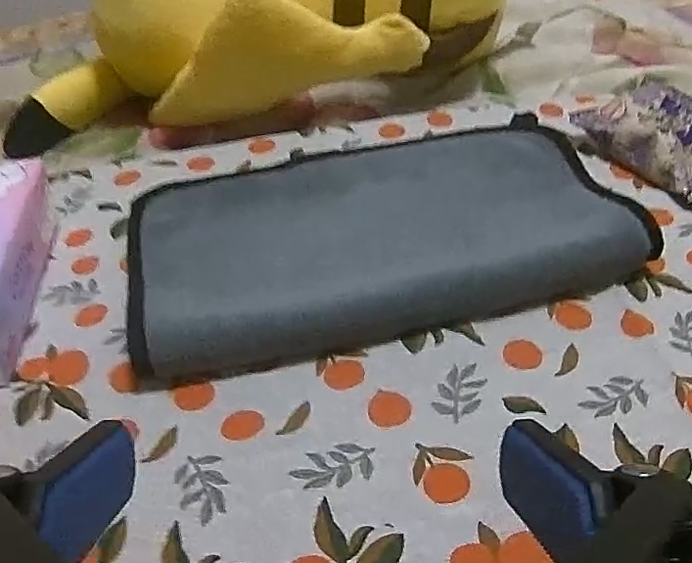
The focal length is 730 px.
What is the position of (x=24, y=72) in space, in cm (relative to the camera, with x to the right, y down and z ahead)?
(-37.4, -24.2, 76.8)

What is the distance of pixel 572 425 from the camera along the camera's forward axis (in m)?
0.330

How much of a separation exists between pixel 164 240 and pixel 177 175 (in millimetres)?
103

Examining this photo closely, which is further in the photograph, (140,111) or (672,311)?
(140,111)

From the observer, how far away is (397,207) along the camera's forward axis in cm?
45.9

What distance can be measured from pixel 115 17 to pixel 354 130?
232mm

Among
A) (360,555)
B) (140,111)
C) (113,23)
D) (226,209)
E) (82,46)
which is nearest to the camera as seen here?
(360,555)

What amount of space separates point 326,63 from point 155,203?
18.6cm

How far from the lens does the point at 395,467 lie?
1.048ft

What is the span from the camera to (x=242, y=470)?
32.1 cm

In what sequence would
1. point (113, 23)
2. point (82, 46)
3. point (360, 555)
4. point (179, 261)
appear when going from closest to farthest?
point (360, 555) → point (179, 261) → point (113, 23) → point (82, 46)

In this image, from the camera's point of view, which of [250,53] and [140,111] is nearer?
[250,53]

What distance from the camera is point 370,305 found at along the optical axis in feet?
1.242

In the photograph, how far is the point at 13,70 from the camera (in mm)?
781

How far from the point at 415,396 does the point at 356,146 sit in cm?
25.7

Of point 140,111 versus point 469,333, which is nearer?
point 469,333

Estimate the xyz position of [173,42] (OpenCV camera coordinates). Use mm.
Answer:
(-142, -197, 570)

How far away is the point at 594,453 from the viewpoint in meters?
0.317

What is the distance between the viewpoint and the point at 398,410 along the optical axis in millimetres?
346

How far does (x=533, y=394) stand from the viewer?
348 millimetres

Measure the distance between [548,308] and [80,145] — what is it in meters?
0.437

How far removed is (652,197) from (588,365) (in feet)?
0.593

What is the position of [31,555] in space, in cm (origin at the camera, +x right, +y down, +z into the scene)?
(-3.6, 3.2, 7.5)
